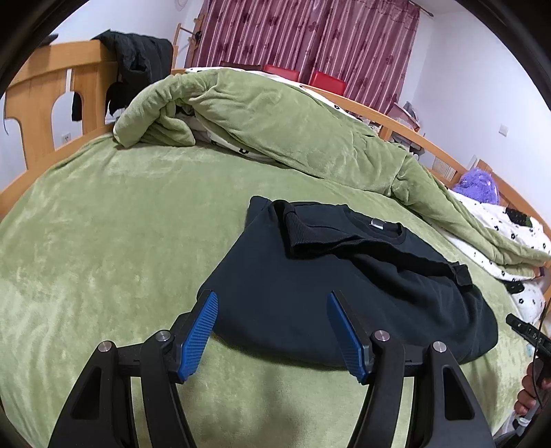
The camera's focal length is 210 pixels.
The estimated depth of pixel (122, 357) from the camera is 6.0 centimeters.
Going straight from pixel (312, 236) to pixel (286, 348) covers 13.9 centimeters.
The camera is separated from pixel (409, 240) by 43.2 centimeters.
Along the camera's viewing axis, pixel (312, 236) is 26.2 centimeters out.
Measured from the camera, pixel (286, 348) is 18.2 centimeters away.
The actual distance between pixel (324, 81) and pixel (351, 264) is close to 207.6 centimeters.
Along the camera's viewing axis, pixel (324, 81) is 158.4 centimeters out.
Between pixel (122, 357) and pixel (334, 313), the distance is 10.1 centimeters.
